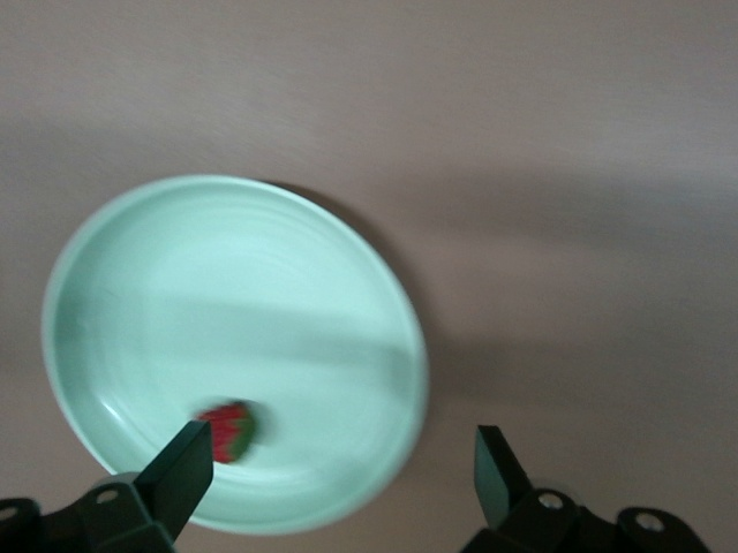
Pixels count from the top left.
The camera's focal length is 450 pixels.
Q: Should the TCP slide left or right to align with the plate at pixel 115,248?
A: left
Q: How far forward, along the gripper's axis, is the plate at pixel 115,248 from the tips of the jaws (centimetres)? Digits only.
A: 7.6
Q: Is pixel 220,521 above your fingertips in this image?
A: no
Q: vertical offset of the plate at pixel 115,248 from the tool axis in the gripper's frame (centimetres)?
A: 7.3 up
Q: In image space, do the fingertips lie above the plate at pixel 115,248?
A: no
